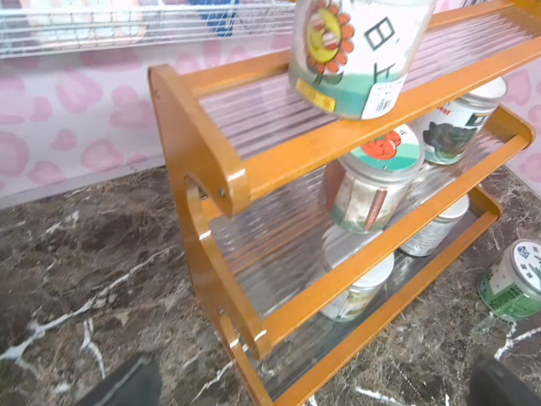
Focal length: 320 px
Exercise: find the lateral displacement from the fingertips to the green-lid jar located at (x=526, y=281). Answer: Right 0.283 metres.
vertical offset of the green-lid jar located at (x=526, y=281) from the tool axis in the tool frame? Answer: Down 0.206 metres.
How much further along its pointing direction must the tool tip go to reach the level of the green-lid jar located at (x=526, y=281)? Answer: Roughly 0.261 metres.
